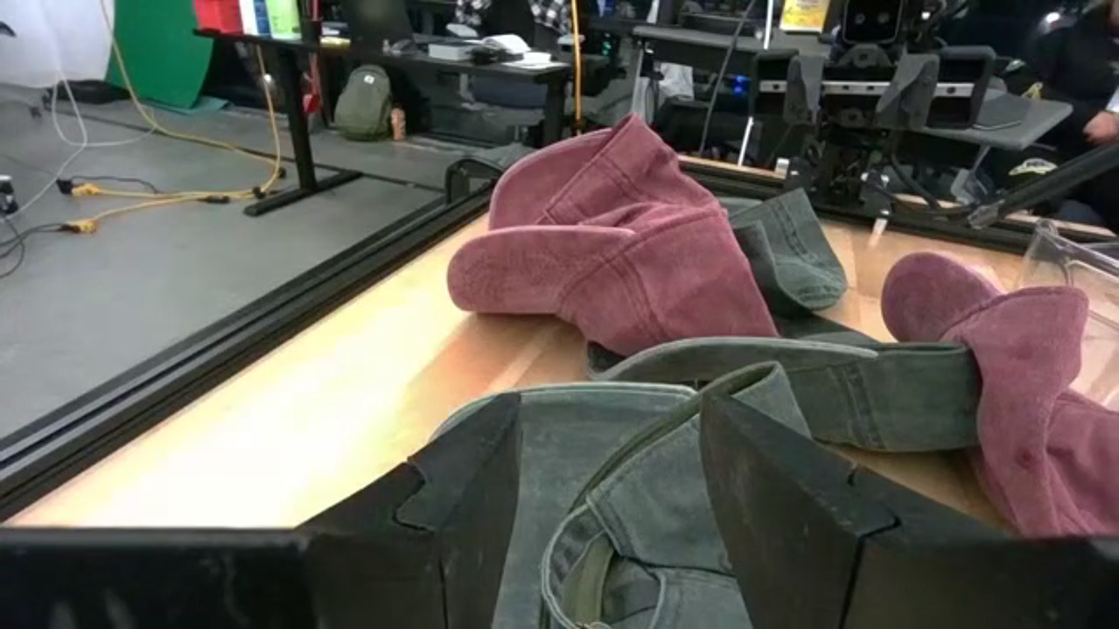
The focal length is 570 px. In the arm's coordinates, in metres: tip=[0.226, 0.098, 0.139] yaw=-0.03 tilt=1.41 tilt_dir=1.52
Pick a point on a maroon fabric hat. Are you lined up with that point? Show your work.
Maroon fabric hat: at (607, 252)
Spot straight below the gripper: below the picture
Gap right in the picture ≈ 0.023 m
Gap up in the picture ≈ 0.242 m
Picture right, in the arm's axes = (cos(yaw), sin(yaw)) = (cos(-0.03), sin(-0.03)) = (1.000, -0.030)
Picture up, in the arm's axes = (-sin(yaw), cos(yaw)) = (0.030, 1.000)
Move = gap right × picture right + gap up × picture up = 0.023 × (1.000, -0.030) + 0.242 × (0.030, 1.000) = (0.030, 0.241) m
Goal = tip + move = (0.226, 0.098) + (0.030, 0.241) = (0.256, 0.339) m
Length of the move = √(0.030² + 0.241²) = 0.243 m
Lined up (within 0.02 m)? 0.243 ≥ 0.02, so no
